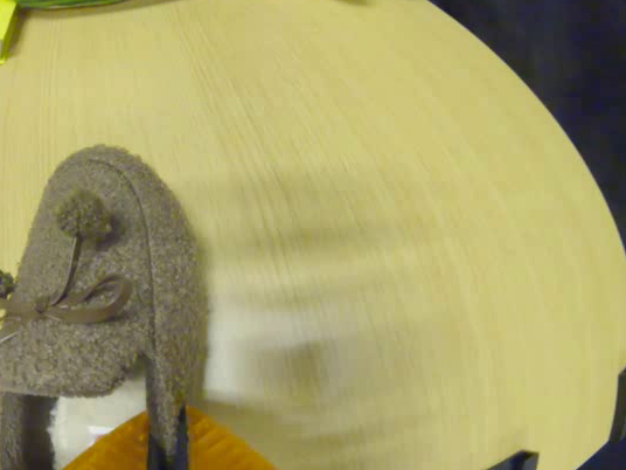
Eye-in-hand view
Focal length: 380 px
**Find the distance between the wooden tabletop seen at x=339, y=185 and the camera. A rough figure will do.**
About 24 cm

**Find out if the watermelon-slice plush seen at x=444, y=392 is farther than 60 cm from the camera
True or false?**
Watermelon-slice plush not found

